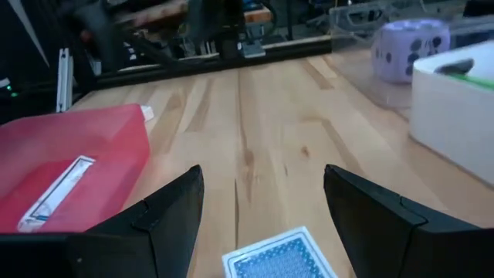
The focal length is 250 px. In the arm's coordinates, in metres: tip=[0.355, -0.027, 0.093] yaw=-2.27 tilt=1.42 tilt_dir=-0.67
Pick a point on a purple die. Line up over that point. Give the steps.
Purple die: pixel (408, 47)
Going straight down, the gripper lands: below the image
Offset right in the image ≈ 0.223 m
Offset up in the image ≈ 0.296 m
Image right, in the arm's axes = (cos(yaw), sin(yaw)) = (cos(-2.27), sin(-2.27)) = (-0.644, -0.765)
Image up, in the arm's axes = (-sin(yaw), cos(yaw)) = (0.765, -0.644)
Move = offset right * image right + offset up * image up = 0.223 * (-0.644, -0.765) + 0.296 * (0.765, -0.644) = (0.083, -0.361) m
Goal = tip + move = (0.355, -0.027) + (0.083, -0.361) = (0.438, -0.388) m
Distance to move = sqrt(0.083^2 + (-0.361)^2) = 0.370 m
Lined up before moving (within 0.02 m)? 0.370 >= 0.02, so no
